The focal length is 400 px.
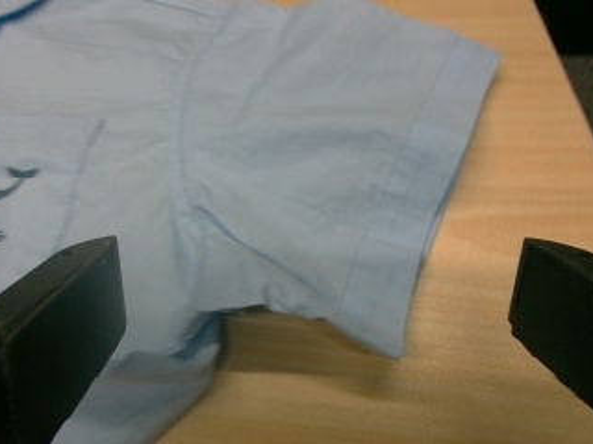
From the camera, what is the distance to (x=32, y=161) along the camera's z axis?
165 millimetres

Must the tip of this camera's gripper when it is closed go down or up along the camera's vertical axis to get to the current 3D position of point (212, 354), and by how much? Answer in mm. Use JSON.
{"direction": "down", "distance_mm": 33}

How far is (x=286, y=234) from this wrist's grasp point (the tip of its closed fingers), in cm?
3.0

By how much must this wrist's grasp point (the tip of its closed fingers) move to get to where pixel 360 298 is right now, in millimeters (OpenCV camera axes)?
(16, 18, 14)

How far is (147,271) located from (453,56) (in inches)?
6.12

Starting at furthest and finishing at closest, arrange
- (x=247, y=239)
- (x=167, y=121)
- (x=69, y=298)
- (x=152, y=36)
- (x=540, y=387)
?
(x=152, y=36), (x=167, y=121), (x=247, y=239), (x=540, y=387), (x=69, y=298)

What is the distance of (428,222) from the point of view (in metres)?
0.140

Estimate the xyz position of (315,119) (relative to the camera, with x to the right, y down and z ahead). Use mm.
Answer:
(8, -43, 170)

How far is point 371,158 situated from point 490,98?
59 mm

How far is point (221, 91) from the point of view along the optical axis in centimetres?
18.4

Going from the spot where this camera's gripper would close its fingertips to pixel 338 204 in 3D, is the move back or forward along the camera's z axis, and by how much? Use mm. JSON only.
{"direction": "forward", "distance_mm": 34}

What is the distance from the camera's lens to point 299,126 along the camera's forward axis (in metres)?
0.168

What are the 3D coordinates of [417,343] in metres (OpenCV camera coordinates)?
(0.035, 0.035, 0.119)

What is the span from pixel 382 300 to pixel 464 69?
11.2 centimetres

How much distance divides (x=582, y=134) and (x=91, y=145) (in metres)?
0.196

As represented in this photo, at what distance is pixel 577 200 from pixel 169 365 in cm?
14.5

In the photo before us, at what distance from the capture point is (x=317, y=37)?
193 millimetres

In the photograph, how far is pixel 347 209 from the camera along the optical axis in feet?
0.476

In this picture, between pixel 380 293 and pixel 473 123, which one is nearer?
pixel 380 293

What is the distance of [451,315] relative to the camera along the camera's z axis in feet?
0.402

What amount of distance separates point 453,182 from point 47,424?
13.8 centimetres

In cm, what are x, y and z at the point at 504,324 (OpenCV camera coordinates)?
(6.1, 3.0, 12.0)

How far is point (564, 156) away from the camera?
0.151 metres

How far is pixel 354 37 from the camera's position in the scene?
19.0 centimetres

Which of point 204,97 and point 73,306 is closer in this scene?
point 73,306

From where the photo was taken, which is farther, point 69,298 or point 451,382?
point 451,382

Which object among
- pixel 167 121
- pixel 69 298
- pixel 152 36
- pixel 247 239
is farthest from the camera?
pixel 152 36
